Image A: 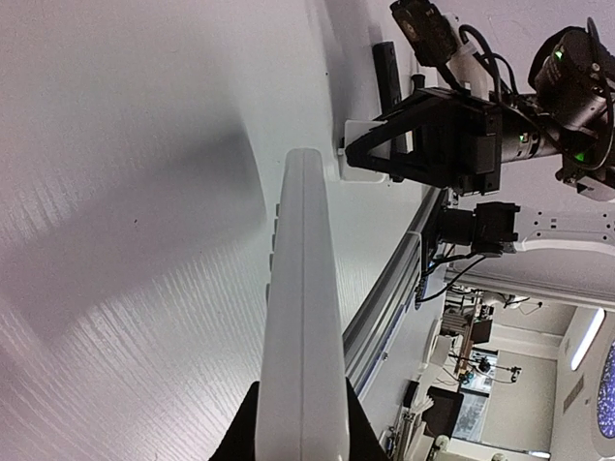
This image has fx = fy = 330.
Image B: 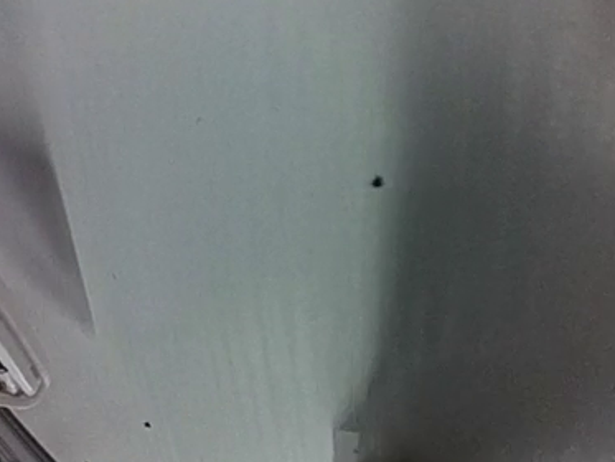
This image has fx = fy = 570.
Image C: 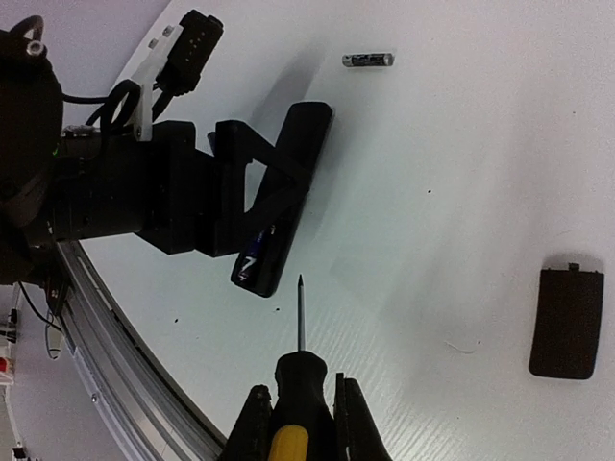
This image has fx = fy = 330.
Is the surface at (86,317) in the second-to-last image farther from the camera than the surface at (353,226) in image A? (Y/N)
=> N
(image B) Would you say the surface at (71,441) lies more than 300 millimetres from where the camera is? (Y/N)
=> N
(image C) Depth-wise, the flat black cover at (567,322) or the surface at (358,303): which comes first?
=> the flat black cover at (567,322)
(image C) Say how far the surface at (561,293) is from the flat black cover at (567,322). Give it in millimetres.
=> 16 millimetres
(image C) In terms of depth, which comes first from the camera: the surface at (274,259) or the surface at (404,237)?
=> the surface at (404,237)
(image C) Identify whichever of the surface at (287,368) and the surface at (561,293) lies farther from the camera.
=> the surface at (561,293)
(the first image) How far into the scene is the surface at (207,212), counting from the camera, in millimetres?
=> 145 millimetres
